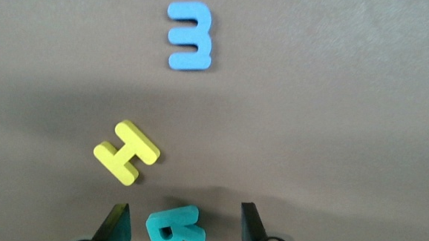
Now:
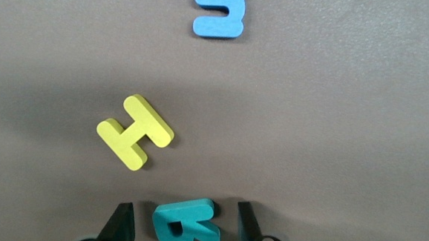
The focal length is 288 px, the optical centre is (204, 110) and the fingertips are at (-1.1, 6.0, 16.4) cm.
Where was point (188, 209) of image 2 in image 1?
[176, 215]
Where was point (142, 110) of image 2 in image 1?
[131, 134]
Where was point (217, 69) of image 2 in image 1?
[194, 91]
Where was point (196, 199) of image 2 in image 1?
[183, 206]
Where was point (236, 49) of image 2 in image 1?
[208, 77]
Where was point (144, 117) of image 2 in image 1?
[133, 140]
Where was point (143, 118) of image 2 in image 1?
[132, 141]
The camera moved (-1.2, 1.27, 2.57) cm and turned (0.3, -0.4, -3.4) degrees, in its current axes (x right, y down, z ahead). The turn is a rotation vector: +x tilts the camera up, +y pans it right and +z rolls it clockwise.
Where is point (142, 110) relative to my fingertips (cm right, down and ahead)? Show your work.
In image 1: (131, 134)
Lens distortion: small
Without the rotation = (131, 134) rotated by (-0.3, 0.4, 3.4) degrees = (132, 131)
Parallax in y = 131 - 110 = 21 px
Pixels from centre = 131 - 110 = 21 px
Depth = (focal length * move down - pixels from centre * move ahead) / parallax = (288 * 1.27 - 21 * 2.57) / 21 = (365.76 - 53.97) / 21 = 311.79 / 21 = 14.8 cm
Right of the camera = (x - centre x) * depth / focal length = (142 - 204) * 14.8 / 288 = -3.2 cm
Down from the camera = (y - centre y) * depth / focal length = (110 - 110) * 14.8 / 288 = 0.0 cm
From the fingertips = (right, down, depth) - fingertips = (-3.2, 0.0, 14.8) - (-1.1, 6.0, 16.4) = (-2.1, -6.0, -1.6) cm
Between the fingers? no
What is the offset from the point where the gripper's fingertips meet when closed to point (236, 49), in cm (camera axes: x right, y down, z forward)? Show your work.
In image 1: (208, 77)
Lens distortion: small
Without the rotation = (208, 77) rotated by (-0.3, 0.4, 3.4) degrees = (212, 79)
Parallax in y = 79 - 49 = 30 px
Pixels from centre = 79 - 110 = -31 px
Depth = (focal length * move down - pixels from centre * move ahead) / parallax = (288 * 1.27 - (-31) * 2.57) / 30 = (365.76 - (-79.67)) / 30 = 445.43 / 30 = 14.8 cm
Right of the camera = (x - centre x) * depth / focal length = (236 - 204) * 14.8 / 288 = 1.6 cm
Down from the camera = (y - centre y) * depth / focal length = (49 - 110) * 14.8 / 288 = -3.1 cm
From the fingertips = (right, down, depth) - fingertips = (1.6, -3.1, 14.8) - (-1.1, 6.0, 16.4) = (2.7, -9.1, -1.6) cm
Between the fingers? no
